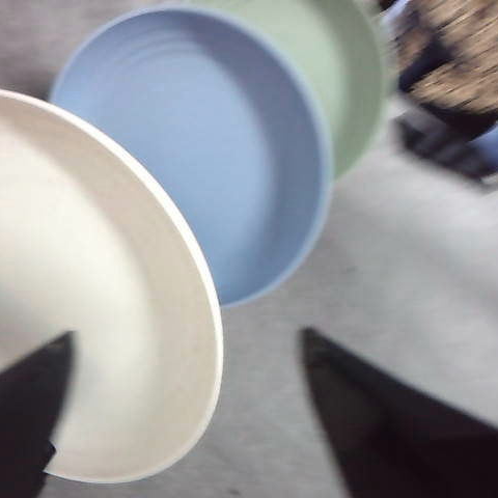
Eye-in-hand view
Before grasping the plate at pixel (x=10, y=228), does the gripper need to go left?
yes
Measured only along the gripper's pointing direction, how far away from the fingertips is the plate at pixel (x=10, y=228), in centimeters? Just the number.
12.2
